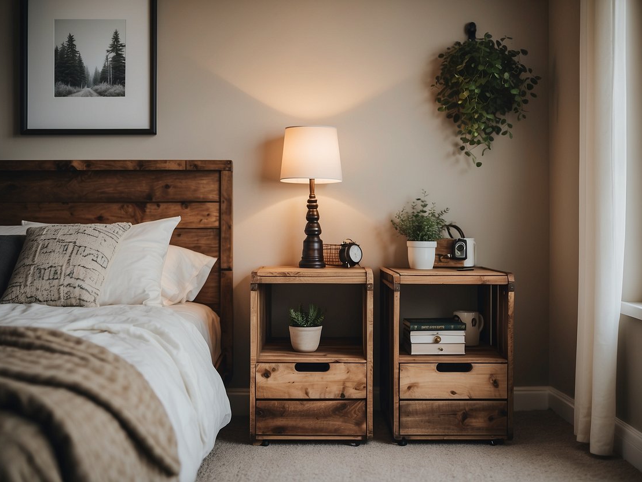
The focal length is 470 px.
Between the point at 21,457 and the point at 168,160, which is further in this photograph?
the point at 168,160

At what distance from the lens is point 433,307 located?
262 cm

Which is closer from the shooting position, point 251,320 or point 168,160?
point 251,320

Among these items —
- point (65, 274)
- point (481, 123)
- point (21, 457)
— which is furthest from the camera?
point (481, 123)

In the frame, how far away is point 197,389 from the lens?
161cm

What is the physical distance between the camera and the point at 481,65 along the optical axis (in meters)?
2.45

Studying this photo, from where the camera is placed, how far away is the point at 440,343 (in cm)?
225

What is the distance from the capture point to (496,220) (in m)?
2.63

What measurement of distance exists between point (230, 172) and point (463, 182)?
1.29 metres

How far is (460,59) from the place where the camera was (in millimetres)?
2515

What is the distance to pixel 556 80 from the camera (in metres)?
2.52

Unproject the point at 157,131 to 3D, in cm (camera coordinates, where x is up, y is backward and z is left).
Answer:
(61, -264, 91)

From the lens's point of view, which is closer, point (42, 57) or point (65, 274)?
point (65, 274)

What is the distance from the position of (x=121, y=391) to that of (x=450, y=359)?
1515 millimetres

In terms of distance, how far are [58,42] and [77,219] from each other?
993 millimetres

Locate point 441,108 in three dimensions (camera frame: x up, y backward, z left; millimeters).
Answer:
(721, -2557, -660)

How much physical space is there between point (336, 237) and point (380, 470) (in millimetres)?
1193

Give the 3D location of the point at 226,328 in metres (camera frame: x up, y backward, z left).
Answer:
(-0.47, -2.54, 0.51)

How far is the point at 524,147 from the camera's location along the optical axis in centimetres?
262

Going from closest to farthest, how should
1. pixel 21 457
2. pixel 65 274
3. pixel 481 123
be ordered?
pixel 21 457 < pixel 65 274 < pixel 481 123

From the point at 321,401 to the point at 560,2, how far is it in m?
2.39

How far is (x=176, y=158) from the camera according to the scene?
2.63 meters

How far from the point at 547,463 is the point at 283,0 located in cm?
263
